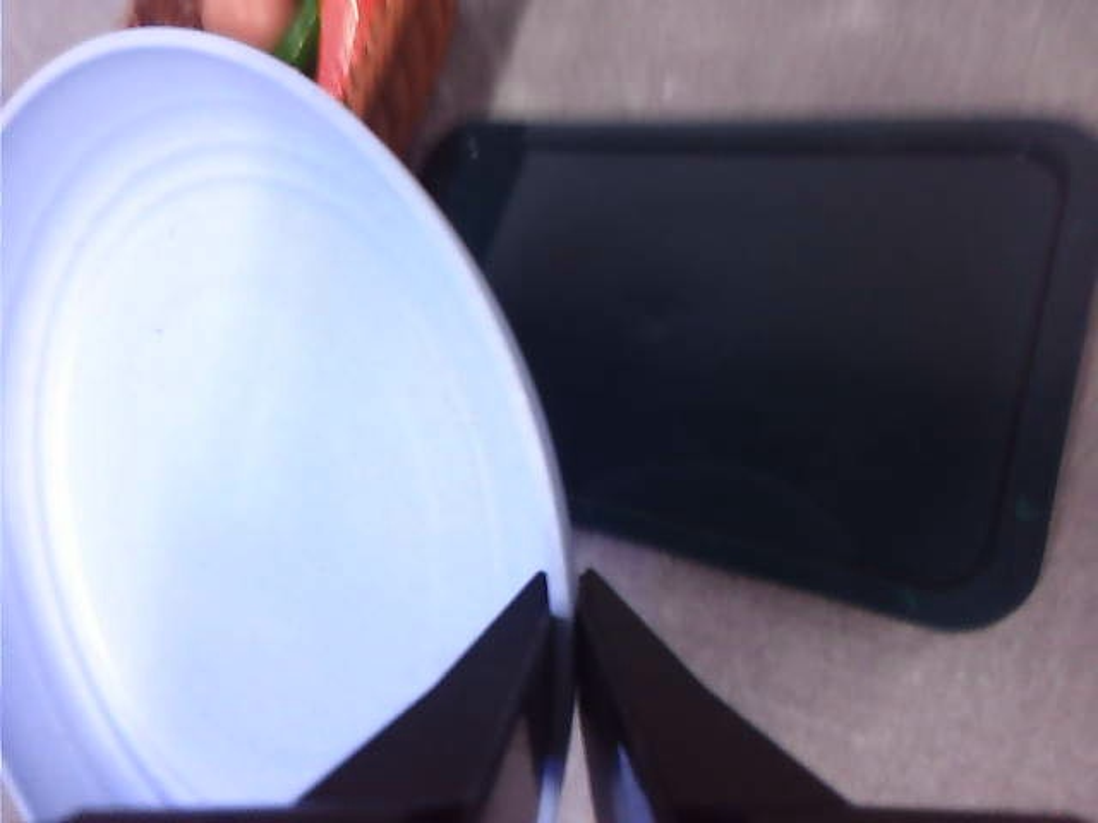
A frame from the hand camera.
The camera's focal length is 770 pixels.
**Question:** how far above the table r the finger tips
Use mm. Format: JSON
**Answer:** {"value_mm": 149}

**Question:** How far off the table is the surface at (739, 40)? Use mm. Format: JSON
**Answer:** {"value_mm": 0}

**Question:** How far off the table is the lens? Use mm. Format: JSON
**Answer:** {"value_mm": 262}

